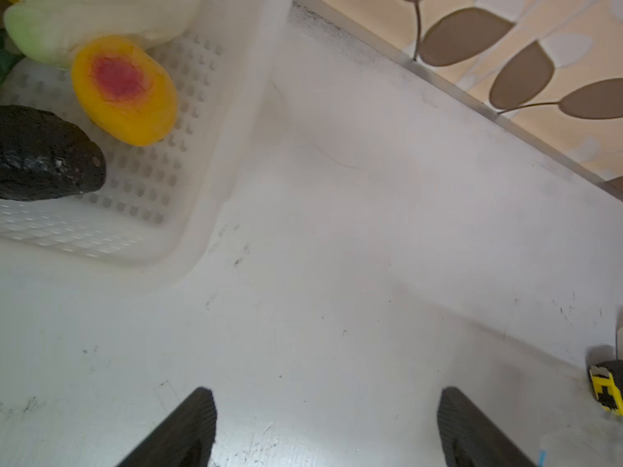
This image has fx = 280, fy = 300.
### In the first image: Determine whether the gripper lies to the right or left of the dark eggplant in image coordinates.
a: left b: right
b

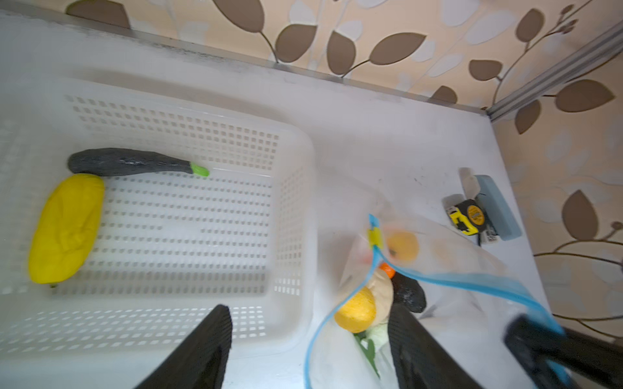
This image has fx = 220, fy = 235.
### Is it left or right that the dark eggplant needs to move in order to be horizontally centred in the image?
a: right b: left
a

